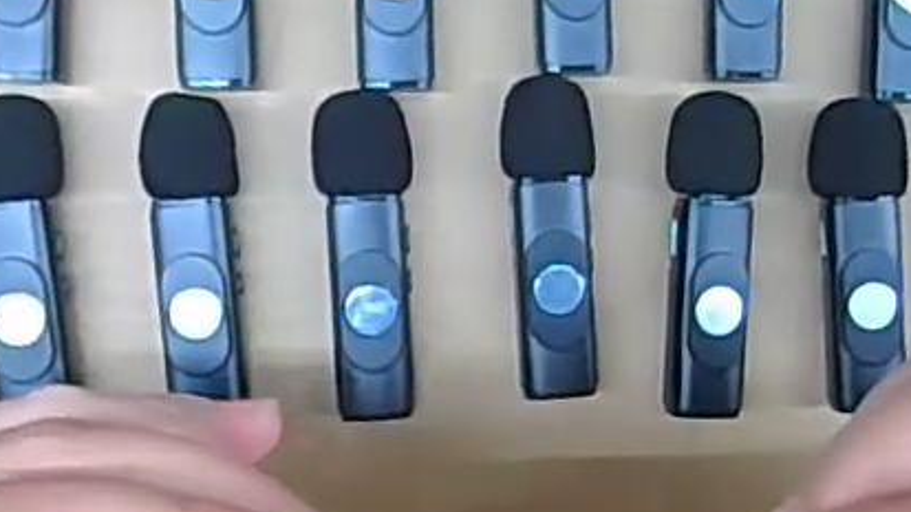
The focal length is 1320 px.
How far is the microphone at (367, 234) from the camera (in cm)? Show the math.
Opposite edges: (355, 90), (382, 421)
Actual size across the line of sight: about 6.7 cm
Apparent size = sqrt((382 - 355)^2 + (421 - 90)^2) = 332 px
Depth = focal length * actual size / apparent size = 1320 * 6.7 / 332 = 26.6 cm
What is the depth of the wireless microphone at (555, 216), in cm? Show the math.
Opposite edges: (547, 74), (551, 399)
Actual size across the line of sight: about 6.7 cm
Apparent size = sqrt((551 - 547)^2 + (399 - 74)^2) = 325 px
Depth = focal length * actual size / apparent size = 1320 * 6.7 / 325 = 27.2 cm
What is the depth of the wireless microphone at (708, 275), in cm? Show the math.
Opposite edges: (714, 92), (712, 418)
Actual size across the line of sight: about 6.8 cm
Apparent size = sqrt((714 - 712)^2 + (418 - 92)^2) = 326 px
Depth = focal length * actual size / apparent size = 1320 * 6.8 / 326 = 27.5 cm
